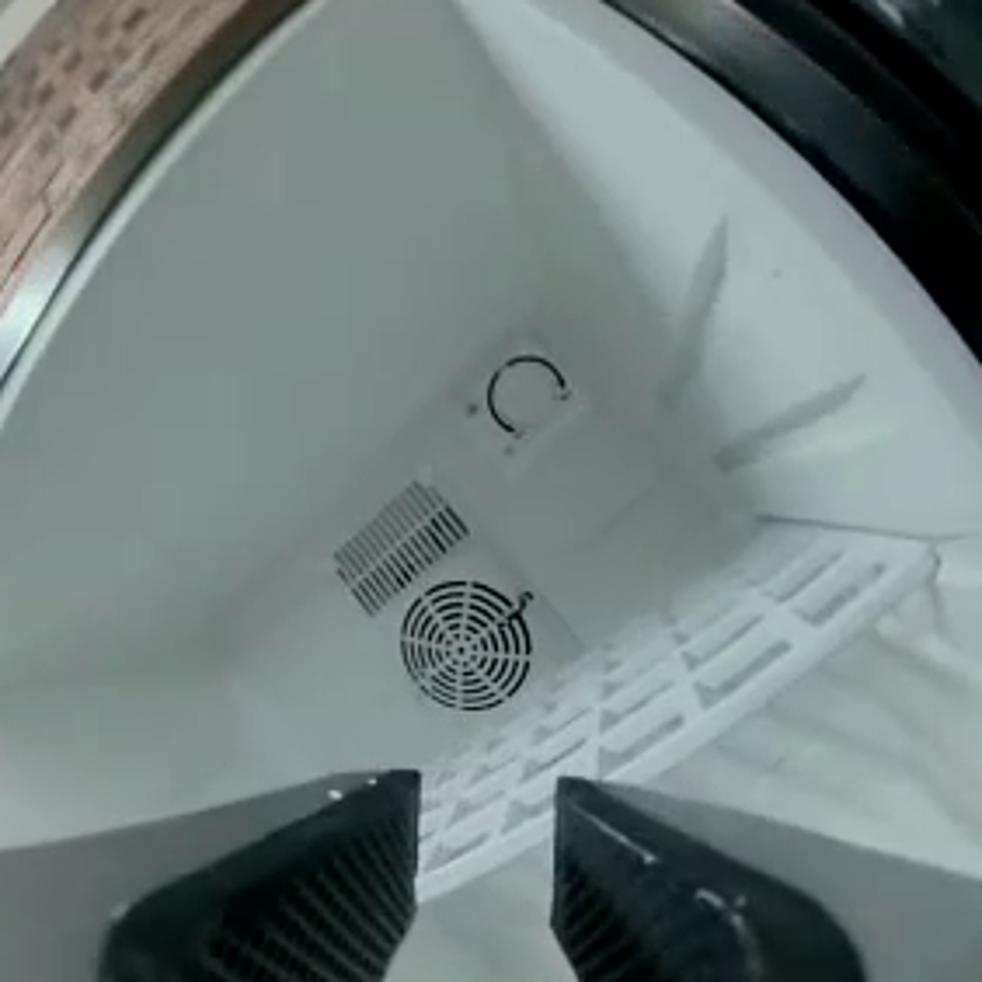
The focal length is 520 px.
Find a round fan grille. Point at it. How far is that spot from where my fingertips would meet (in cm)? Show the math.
Where the fingertips would meet: pixel (457, 772), depth: about 10.7 cm
Round fan grille: pixel (468, 649), depth: about 30.6 cm
Forward = object depth - fingertip depth = 30.6 - 10.7 = 19.9 cm
Right of the fingertips: about -0.6 cm
Down from the fingertips: about 2.1 cm
Total distance = sqrt(forward^2 + right^2 + down^2) = sqrt(19.9^2 + (-0.6)^2 + 2.1^2) = 20.0 cm
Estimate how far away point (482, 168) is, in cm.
16.7
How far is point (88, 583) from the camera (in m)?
0.220
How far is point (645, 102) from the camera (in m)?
0.082
